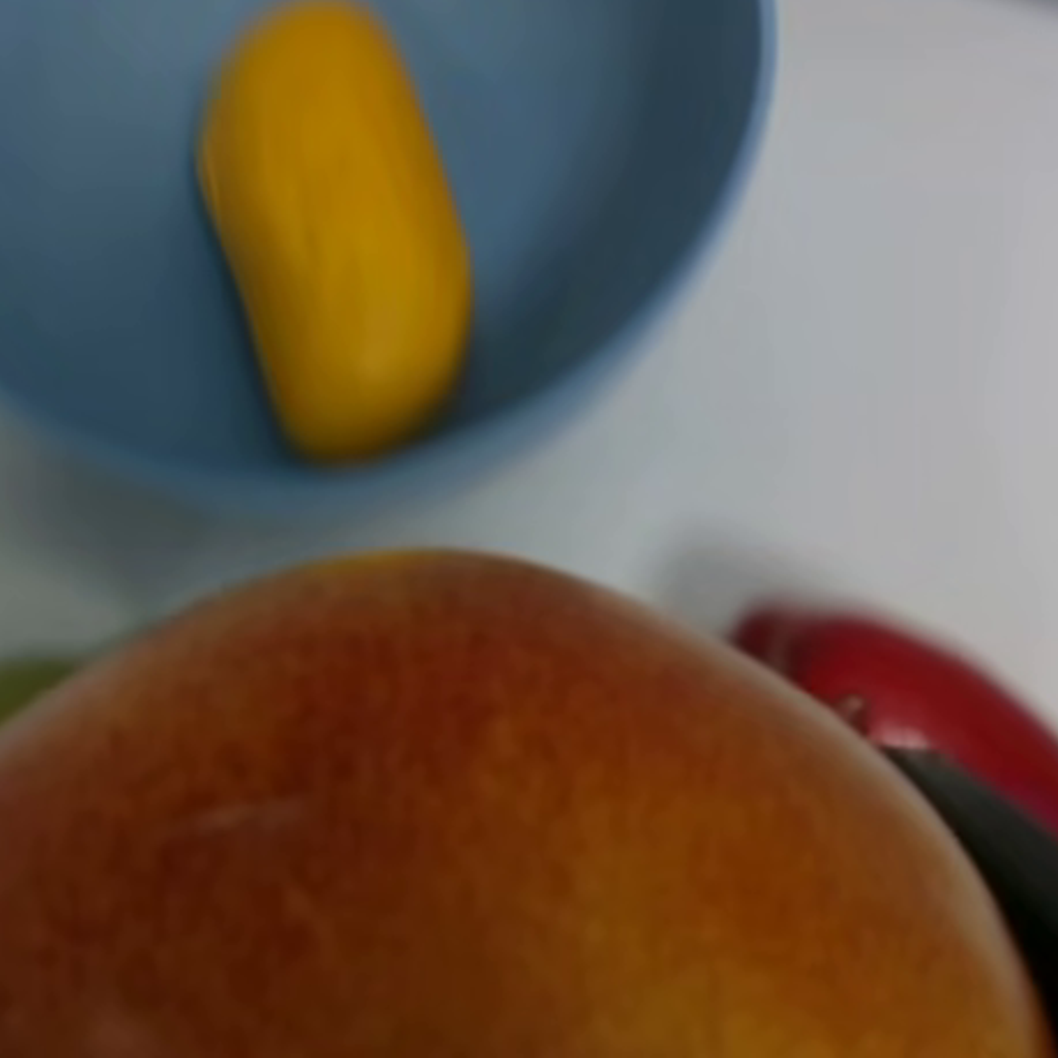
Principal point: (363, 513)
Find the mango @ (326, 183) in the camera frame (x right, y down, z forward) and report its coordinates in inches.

(-0.3, -3.0, 12.7)

